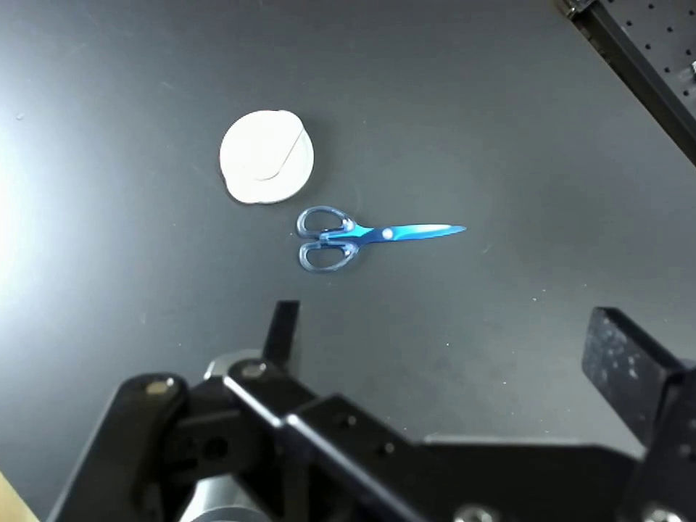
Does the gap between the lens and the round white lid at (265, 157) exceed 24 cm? yes
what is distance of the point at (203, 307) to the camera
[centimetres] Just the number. 49.9
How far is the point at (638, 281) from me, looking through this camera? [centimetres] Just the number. 52.1
